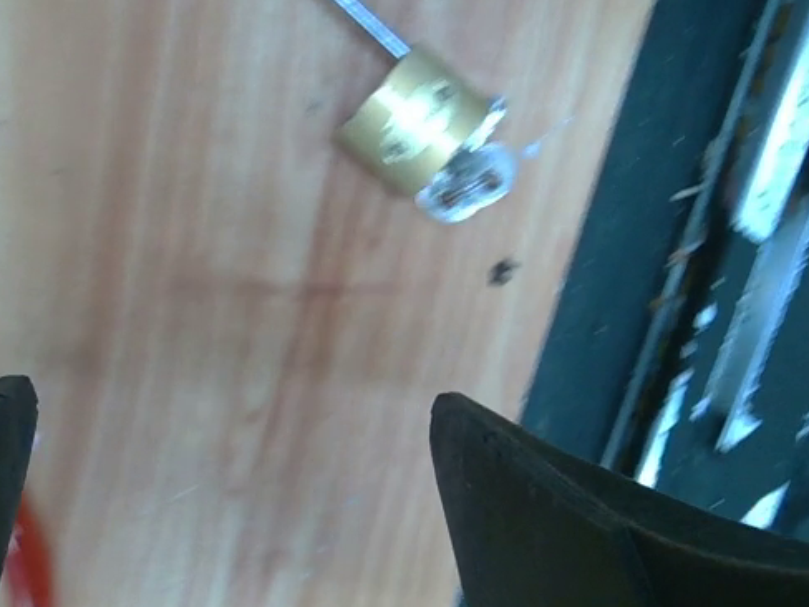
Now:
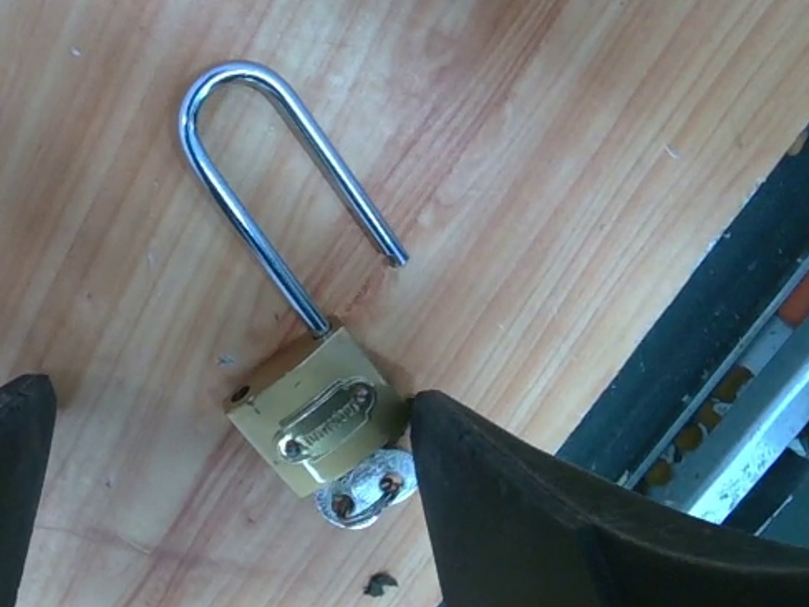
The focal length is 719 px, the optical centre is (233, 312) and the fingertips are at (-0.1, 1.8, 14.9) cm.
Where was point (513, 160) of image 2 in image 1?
out of view
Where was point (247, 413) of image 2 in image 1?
[351, 127]
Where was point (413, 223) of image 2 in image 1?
out of view
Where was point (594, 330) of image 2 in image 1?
out of view
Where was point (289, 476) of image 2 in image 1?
[398, 176]
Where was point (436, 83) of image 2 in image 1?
out of view
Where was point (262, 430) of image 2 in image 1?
[366, 140]
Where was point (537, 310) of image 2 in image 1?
out of view
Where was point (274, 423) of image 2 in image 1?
[374, 132]
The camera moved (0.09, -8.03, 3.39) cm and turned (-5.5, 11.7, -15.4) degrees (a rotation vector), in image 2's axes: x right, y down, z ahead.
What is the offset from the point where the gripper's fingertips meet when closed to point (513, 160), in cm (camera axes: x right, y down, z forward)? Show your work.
Same point in image 1: out of view, so can't triangulate
Estimated depth ≈ 14.2 cm
Right of the camera = (x − centre x) × depth ÷ focal length = (513 − 233) × 14.2 ÷ 719 = 5.5 cm
Down from the camera = (y − centre y) × depth ÷ focal length = (160 − 312) × 14.2 ÷ 719 = -3.0 cm
From the fingertips = (right, down, depth) − fingertips = (5.5, -3.0, 14.2) − (-0.1, 1.8, 14.9) = (5.6, -4.8, -0.7) cm
If I closed now, would that point be between the fingertips? no
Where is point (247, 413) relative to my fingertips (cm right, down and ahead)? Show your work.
Same point in image 1: (351, 127)
Lens distortion: small
With the camera's turn undone = (351, 127) rotated by (5.5, -11.7, 15.4) degrees = (260, 75)
Disparity in y = 75 − 413 = -338 px
Pixels from centre = 75 − 312 = -237 px
Depth = (focal length × move down − pixels from centre × move ahead) ÷ disparity = (719 × (-8.03) − (-237) × 3.39) ÷ (-338) = (-5773.57 − (-803.43)) ÷ (-338) = -4970.14 ÷ (-338) = 14.7 cm
Right of the camera = (x − centre x) × depth ÷ focal length = (247 − 233) × 14.7 ÷ 719 = 0.3 cm
Down from the camera = (y − centre y) × depth ÷ focal length = (413 − 312) × 14.7 ÷ 719 = 2.1 cm
From the fingertips = (right, down, depth) − fingertips = (0.3, 2.1, 14.7) − (-0.1, 1.8, 14.9) = (0.4, 0.3, -0.2) cm
If I closed now, would that point be between the fingertips? yes
